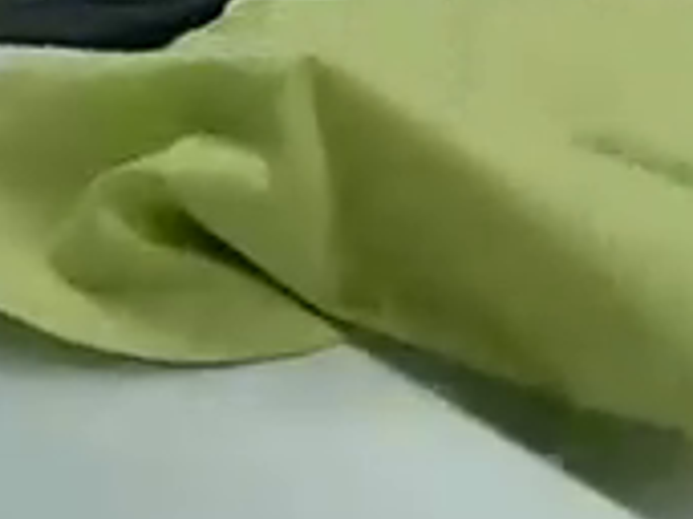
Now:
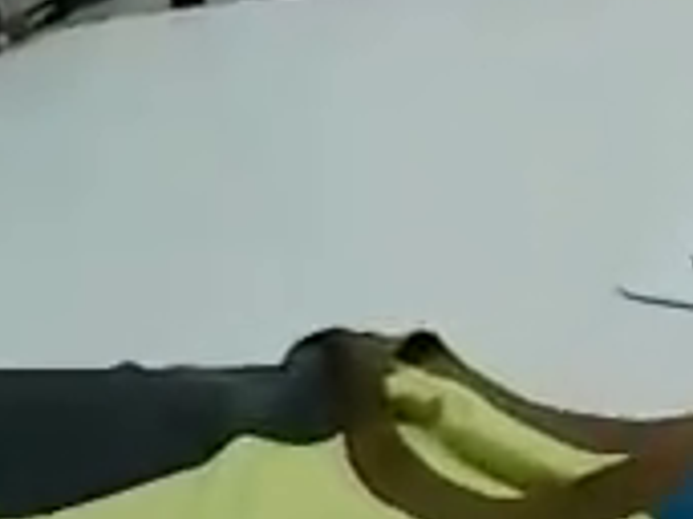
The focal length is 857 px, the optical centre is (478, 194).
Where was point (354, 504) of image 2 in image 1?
out of view
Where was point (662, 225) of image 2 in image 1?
out of view
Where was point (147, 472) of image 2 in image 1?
out of view
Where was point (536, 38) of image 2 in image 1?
out of view
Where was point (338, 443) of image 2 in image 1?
out of view
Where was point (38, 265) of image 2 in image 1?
out of view
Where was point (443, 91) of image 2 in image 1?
out of view
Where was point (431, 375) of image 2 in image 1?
out of view
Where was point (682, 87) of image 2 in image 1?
out of view
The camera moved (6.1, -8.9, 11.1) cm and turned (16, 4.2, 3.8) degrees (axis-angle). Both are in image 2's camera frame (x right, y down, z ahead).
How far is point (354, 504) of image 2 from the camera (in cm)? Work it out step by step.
In image 1: out of view, so can't triangulate
Estimated depth ≈ 24.6 cm
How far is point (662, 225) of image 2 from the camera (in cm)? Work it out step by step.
In image 1: out of view, so can't triangulate
Estimated depth ≈ 38.2 cm
